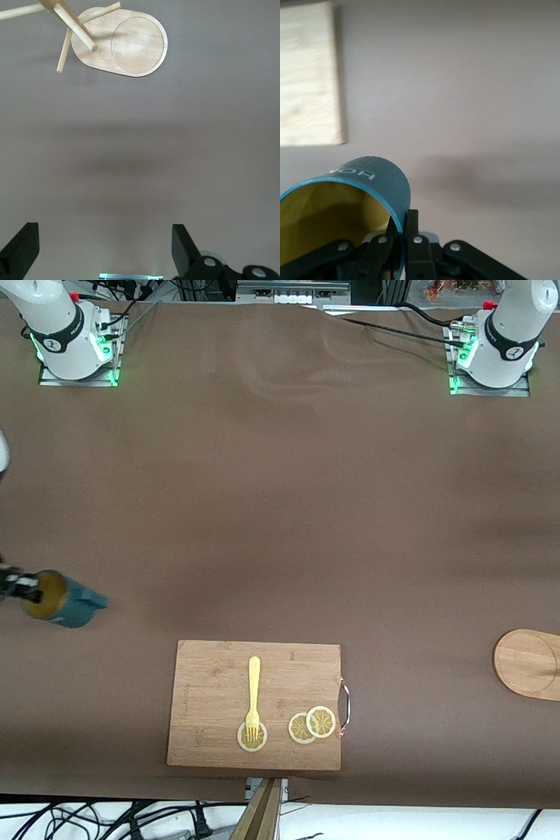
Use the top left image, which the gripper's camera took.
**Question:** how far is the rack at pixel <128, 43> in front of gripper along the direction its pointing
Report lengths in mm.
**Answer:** 365 millimeters.

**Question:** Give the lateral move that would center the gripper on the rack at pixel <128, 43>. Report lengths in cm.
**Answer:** Right by 2.7 centimeters.

